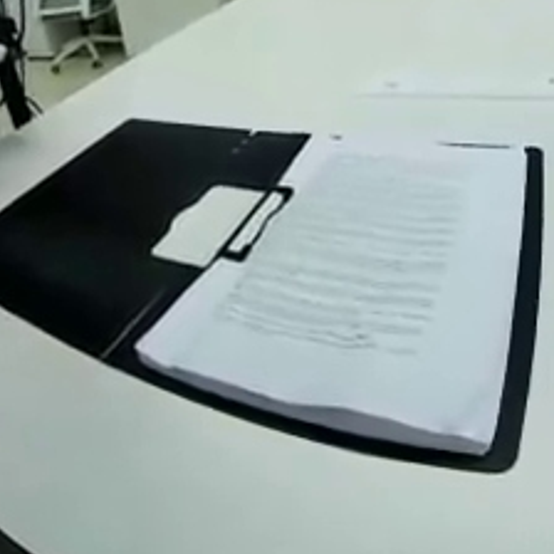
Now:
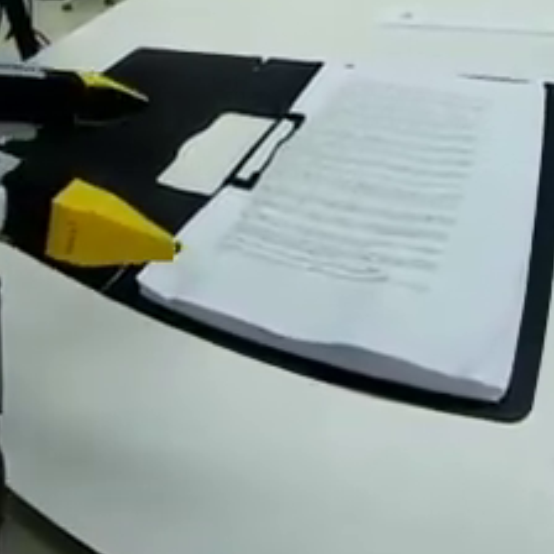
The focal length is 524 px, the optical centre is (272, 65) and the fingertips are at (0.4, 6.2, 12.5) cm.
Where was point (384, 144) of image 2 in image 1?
[371, 215]
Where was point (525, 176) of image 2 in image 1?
[507, 241]
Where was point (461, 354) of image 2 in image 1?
[447, 413]
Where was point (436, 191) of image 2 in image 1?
[421, 259]
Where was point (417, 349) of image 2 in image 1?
[405, 409]
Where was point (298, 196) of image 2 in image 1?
[289, 268]
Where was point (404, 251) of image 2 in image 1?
[391, 317]
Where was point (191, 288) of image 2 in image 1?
[188, 356]
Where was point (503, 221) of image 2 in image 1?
[486, 285]
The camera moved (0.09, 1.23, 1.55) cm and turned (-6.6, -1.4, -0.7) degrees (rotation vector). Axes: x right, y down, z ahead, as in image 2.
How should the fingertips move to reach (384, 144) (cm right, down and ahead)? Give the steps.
Match in image 1: (371, 215)
Lens distortion: small
Without the rotation = (371, 215) rotated by (6.6, 1.4, 0.7) degrees = (380, 153)
Parallax in y = 153 - 144 = 9 px, too small to triangulate
Depth by eye: about 37.8 cm
Right of the camera: about 8.3 cm
Down from the camera: about 5.9 cm
From the fingertips = (right, down, depth) - fingertips = (8.3, 5.9, 37.8) - (0.4, 6.2, 12.5) = (7.9, -0.3, 25.3) cm
Would closing now pinch that exact spot? no
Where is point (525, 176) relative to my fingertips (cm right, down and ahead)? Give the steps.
Match in image 1: (507, 241)
Lens distortion: too large to triangulate
Depth by eye: about 31.7 cm
Right of the camera: about 17.0 cm
Down from the camera: about 7.5 cm
From the fingertips = (right, down, depth) - fingertips = (17.0, 7.5, 31.7) - (0.4, 6.2, 12.5) = (16.6, 1.3, 19.2) cm
Would closing now pinch that exact spot? no
